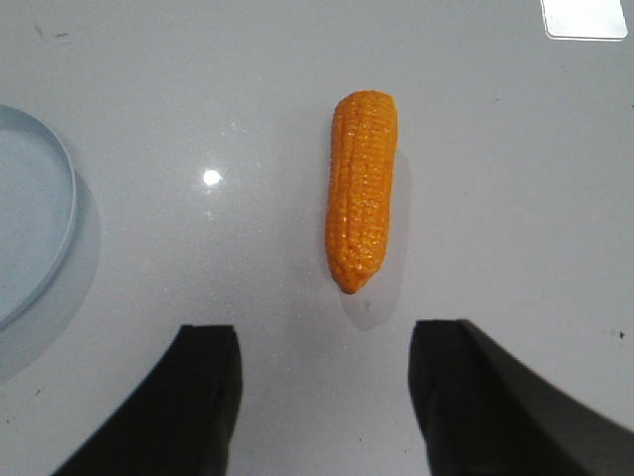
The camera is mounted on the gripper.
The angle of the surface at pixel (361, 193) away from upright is 85°.
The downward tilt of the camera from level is 67°.
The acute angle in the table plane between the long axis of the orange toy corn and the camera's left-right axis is 86°.
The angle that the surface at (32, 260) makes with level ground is 0°.
